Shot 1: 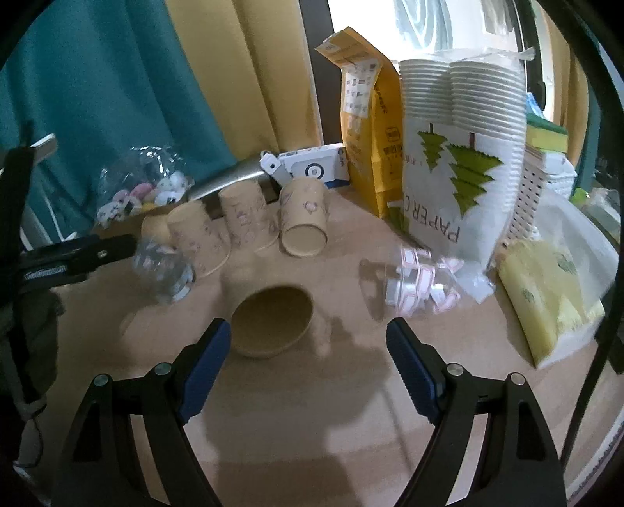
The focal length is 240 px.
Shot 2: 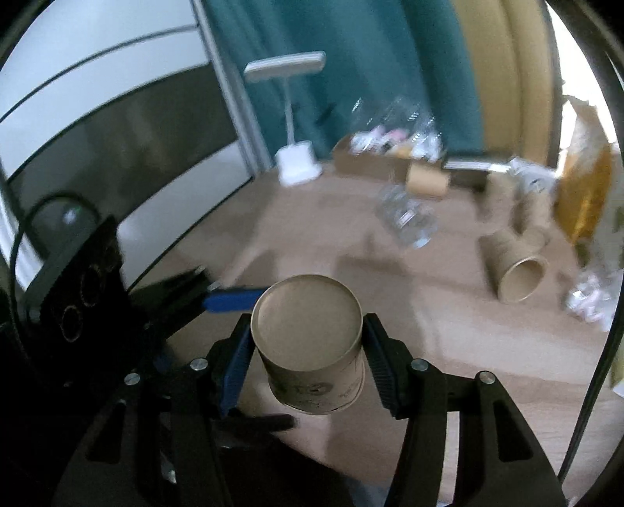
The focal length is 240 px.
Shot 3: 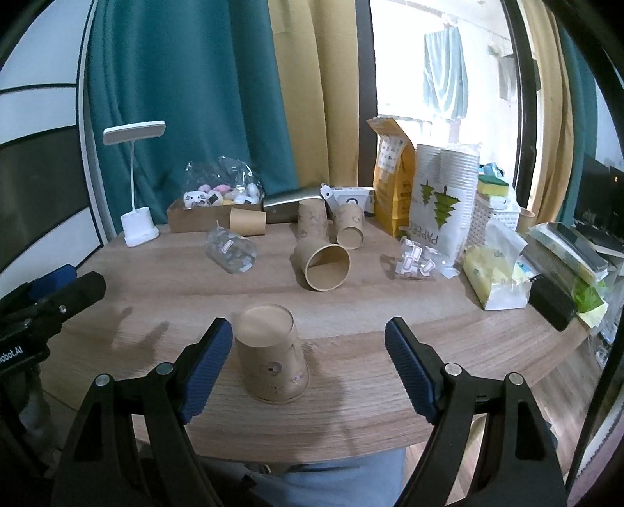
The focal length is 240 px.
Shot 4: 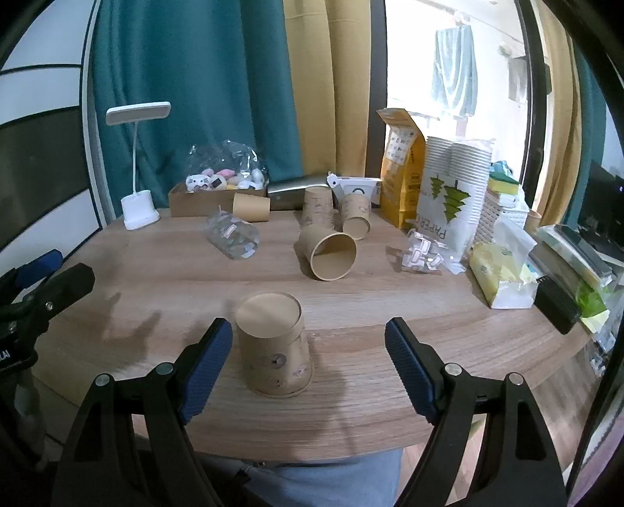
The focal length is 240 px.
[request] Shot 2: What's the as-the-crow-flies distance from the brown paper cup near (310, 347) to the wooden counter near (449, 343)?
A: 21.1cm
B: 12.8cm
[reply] A: 21.1cm
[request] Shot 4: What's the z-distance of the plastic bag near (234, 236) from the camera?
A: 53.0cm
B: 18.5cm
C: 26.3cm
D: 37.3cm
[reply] D: 37.3cm
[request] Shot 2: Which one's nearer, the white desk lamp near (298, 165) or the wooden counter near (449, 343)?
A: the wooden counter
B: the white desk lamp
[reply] A: the wooden counter
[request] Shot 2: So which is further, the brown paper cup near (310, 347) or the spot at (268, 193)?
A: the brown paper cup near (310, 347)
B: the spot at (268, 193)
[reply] B: the spot at (268, 193)
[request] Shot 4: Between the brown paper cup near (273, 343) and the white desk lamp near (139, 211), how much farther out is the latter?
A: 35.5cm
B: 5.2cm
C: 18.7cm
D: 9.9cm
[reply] A: 35.5cm
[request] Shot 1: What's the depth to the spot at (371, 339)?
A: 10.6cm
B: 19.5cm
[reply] B: 19.5cm
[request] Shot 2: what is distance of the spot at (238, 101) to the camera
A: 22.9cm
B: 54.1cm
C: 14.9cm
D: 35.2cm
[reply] B: 54.1cm
